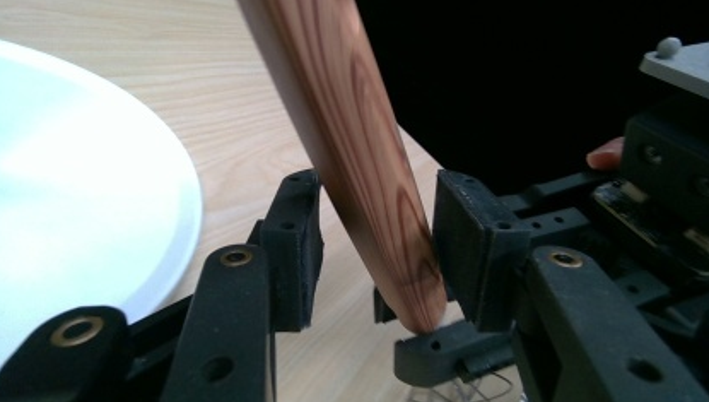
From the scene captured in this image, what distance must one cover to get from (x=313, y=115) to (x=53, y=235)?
162 mm

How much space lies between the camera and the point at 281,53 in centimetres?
6.6

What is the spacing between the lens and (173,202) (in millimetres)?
209

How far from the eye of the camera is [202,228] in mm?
221

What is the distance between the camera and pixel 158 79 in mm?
284

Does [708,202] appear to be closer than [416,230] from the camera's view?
No

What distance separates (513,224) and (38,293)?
180 mm

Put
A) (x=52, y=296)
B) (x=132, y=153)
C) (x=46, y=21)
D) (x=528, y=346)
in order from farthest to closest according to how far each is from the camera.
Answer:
(x=46, y=21)
(x=132, y=153)
(x=52, y=296)
(x=528, y=346)

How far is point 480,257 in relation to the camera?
7.7 centimetres

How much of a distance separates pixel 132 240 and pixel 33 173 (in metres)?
0.06

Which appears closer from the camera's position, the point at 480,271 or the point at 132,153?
the point at 480,271

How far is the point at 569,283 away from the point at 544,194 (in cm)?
10.3

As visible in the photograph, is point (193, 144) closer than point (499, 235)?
No

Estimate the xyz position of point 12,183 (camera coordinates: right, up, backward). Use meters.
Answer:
(-0.158, 0.008, -0.170)

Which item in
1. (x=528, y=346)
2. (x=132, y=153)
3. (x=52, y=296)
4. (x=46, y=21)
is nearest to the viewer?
(x=528, y=346)

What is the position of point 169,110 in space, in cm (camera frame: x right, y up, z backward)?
(-13.5, 6.6, -27.0)

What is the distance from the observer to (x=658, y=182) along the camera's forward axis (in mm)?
126

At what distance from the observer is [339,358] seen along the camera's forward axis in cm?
21.5

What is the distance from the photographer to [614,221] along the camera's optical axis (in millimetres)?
140

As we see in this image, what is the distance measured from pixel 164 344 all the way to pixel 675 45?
159 millimetres

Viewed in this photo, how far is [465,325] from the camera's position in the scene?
0.12 metres

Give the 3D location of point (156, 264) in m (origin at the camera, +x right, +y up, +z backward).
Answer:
(-0.098, -0.031, -0.182)

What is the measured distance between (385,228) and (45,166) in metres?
0.19
